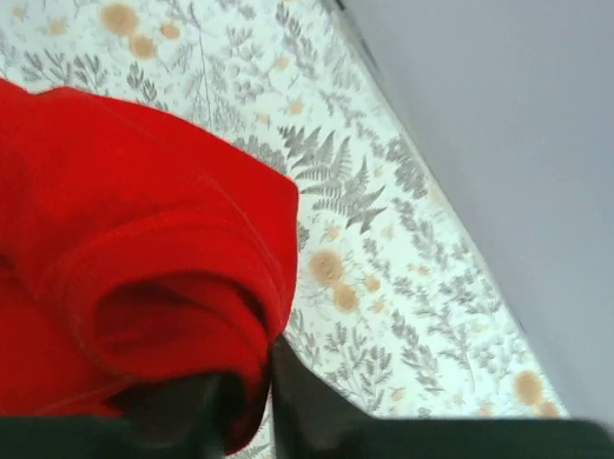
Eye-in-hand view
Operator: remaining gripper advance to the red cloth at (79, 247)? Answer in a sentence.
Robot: The approach-axis offset between the TCP and the red cloth at (79, 247) is 0.8cm.
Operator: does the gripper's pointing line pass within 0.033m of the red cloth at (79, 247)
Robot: Nope.
